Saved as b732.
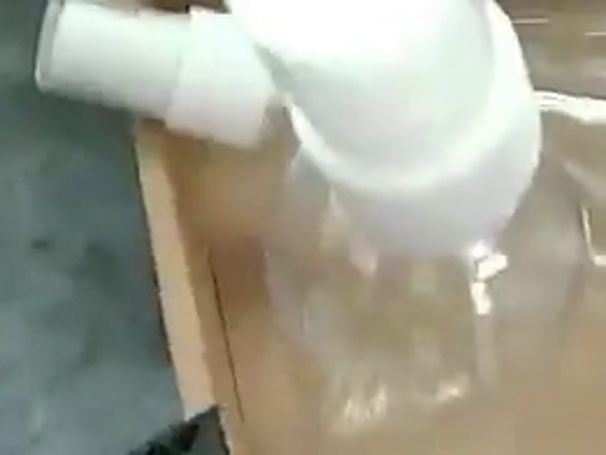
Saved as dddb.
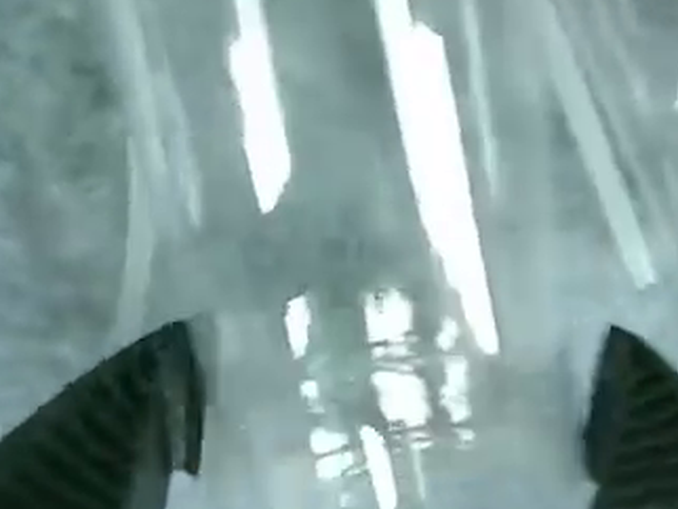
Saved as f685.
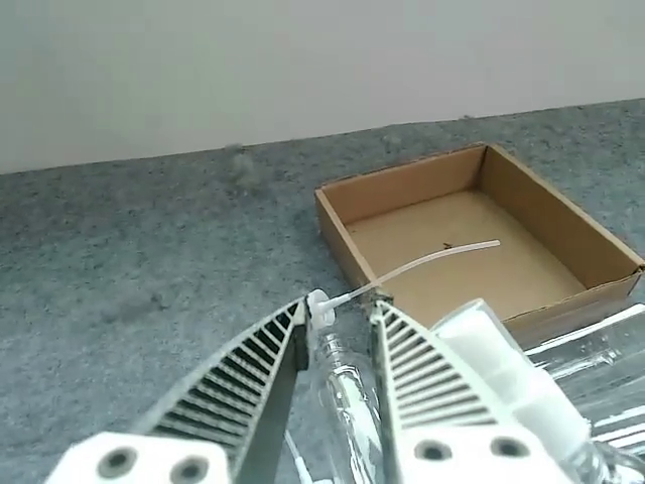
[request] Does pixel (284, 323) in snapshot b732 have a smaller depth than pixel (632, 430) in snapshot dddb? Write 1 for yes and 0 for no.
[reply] 0
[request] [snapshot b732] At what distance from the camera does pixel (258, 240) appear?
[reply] 22.9 centimetres
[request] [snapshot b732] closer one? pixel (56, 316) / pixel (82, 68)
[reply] pixel (82, 68)
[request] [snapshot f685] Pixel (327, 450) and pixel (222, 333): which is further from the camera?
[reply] pixel (222, 333)
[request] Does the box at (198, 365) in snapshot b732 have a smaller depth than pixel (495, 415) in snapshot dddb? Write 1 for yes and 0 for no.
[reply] 0
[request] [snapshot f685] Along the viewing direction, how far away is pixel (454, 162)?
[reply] 36.6 centimetres
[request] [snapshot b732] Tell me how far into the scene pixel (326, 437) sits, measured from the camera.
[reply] 20.9 centimetres
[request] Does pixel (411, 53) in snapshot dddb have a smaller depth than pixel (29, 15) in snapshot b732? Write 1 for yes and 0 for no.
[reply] 1
